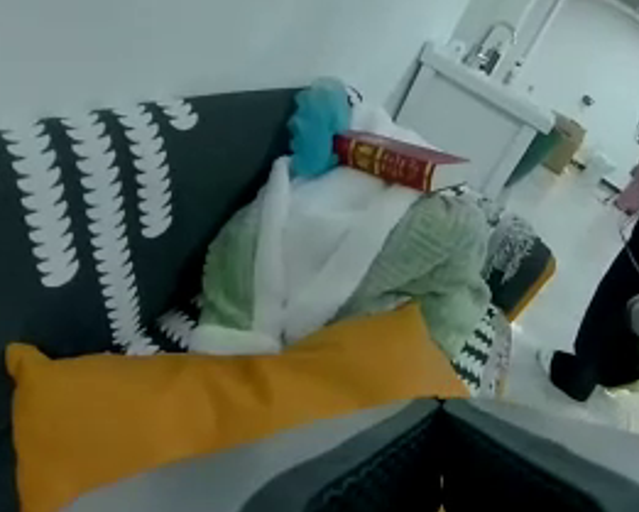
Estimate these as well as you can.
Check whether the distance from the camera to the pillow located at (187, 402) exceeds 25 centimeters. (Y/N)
Y
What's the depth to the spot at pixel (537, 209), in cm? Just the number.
247.7
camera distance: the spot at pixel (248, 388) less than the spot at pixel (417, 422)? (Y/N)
N
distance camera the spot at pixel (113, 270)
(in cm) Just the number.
46.2
